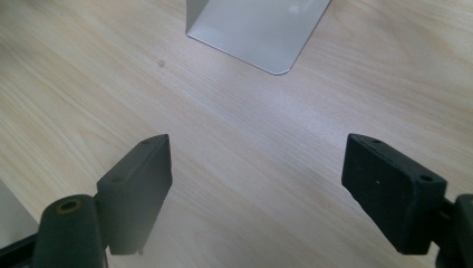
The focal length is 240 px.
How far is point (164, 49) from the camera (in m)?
0.189
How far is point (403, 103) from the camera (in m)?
0.144
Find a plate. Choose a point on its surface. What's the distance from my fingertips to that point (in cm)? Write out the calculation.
Where the fingertips would meet: pixel (255, 147), depth: about 11.2 cm
Plate: pixel (259, 29), depth: about 17.4 cm
Ahead = object depth - fingertip depth = 17.4 - 11.2 = 6.2 cm
Right of the fingertips: about 0.8 cm
Down from the fingertips: about -8.1 cm
Distance = sqrt(ahead^2 + right^2 + down^2) = sqrt(6.2^2 + 0.8^2 + (-8.1)^2) = 10.2 cm
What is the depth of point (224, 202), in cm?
15.4
